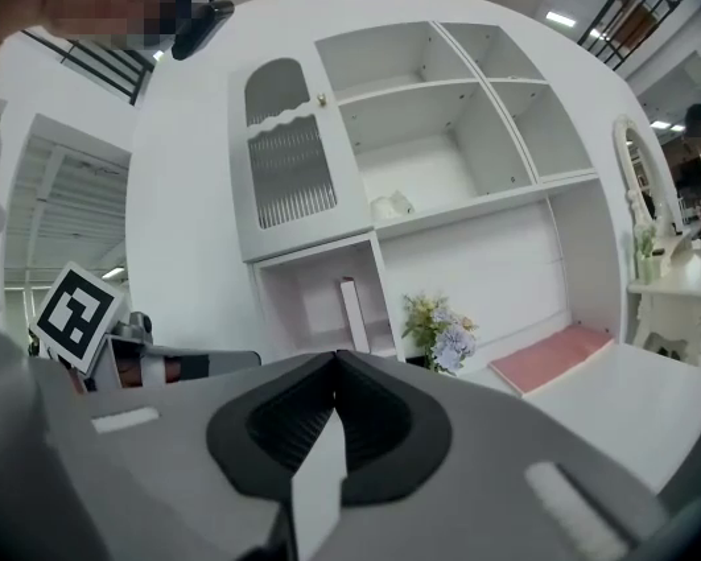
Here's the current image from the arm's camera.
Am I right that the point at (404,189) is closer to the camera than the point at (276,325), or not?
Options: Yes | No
No

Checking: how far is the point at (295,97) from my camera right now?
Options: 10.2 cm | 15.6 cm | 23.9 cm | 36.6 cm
36.6 cm

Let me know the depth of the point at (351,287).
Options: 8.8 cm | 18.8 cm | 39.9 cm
39.9 cm

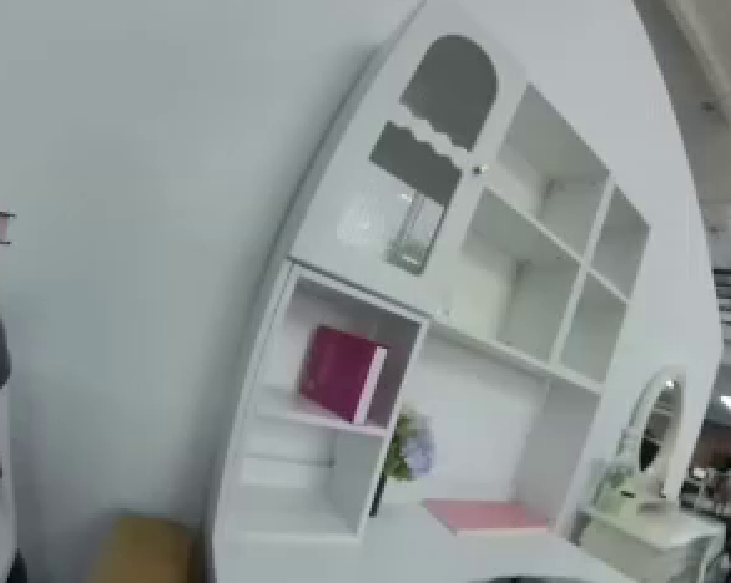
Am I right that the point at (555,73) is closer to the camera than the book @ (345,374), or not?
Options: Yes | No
No

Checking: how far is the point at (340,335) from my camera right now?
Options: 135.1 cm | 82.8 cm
82.8 cm

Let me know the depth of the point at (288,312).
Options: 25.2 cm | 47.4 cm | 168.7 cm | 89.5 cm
89.5 cm

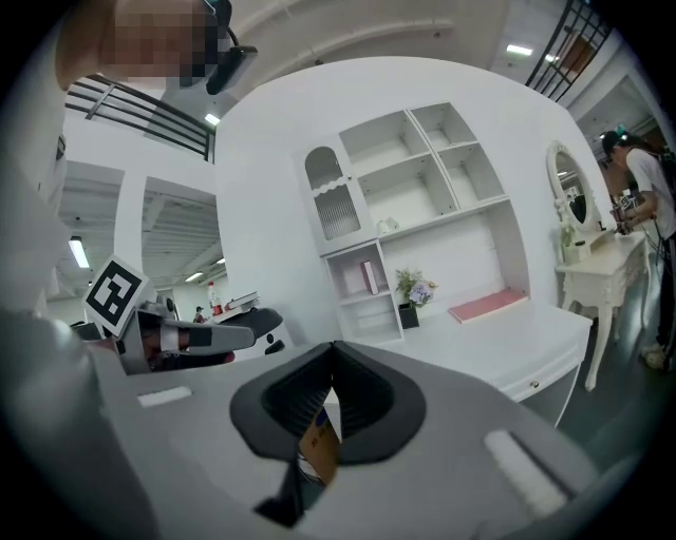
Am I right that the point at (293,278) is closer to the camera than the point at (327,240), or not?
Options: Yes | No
No

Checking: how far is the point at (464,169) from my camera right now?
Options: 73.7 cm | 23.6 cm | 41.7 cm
73.7 cm

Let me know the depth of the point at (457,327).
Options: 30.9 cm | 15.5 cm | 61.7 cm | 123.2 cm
61.7 cm

